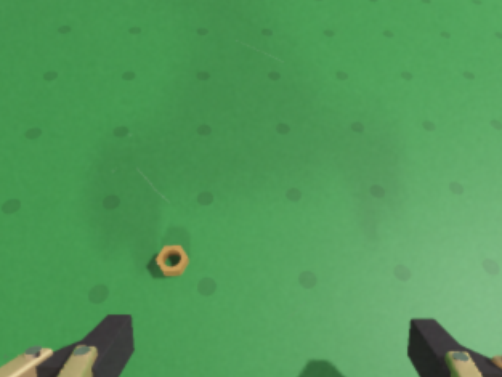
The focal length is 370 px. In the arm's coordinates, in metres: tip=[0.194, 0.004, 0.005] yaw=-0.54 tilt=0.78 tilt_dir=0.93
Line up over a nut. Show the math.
Nut: at (167, 254)
Where the gripper would land if lowered straight down: (263, 349)
Error right in the picture ≈ -0.049 m
Error up in the picture ≈ 0.042 m
Picture right, in the arm's axes = (cos(yaw), sin(yaw)) = (cos(-0.54), sin(-0.54)) = (0.858, -0.514)
Picture up, in the arm's axes = (-sin(yaw), cos(yaw)) = (0.514, 0.858)
Move = error right * picture right + error up * picture up = -0.049 * (0.858, -0.514) + 0.042 * (0.514, 0.858) = (-0.020, 0.061) m
Goal = tip + move = (0.194, 0.004) + (-0.020, 0.061) = (0.174, 0.065) m
Length of the move = sqrt((-0.020)^2 + 0.061^2) = 0.064 m
Already lined up (within 0.02 m)? 0.064 >= 0.02, so no
